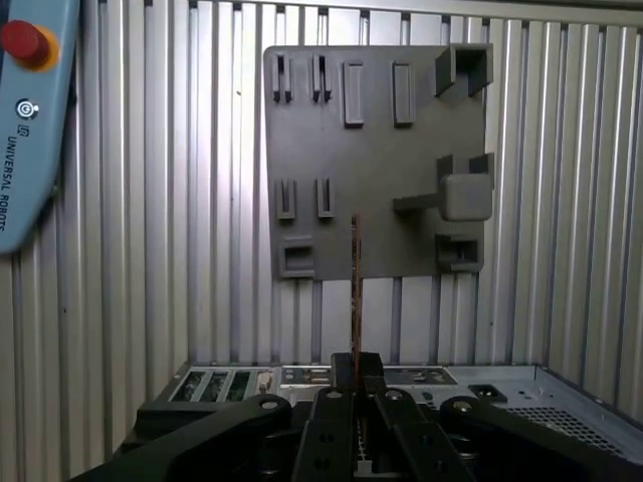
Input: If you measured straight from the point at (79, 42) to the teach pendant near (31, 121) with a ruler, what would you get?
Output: I'd say 8.7 cm.
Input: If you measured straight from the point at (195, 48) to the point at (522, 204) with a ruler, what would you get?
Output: I'd say 34.6 cm.
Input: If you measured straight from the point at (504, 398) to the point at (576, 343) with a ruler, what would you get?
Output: I'd say 11.9 cm.
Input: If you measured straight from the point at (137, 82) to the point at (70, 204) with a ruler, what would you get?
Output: I'd say 12.6 cm.
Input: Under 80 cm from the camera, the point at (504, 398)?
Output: yes
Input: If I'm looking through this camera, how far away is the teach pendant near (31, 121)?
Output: Close to 32.2 cm.
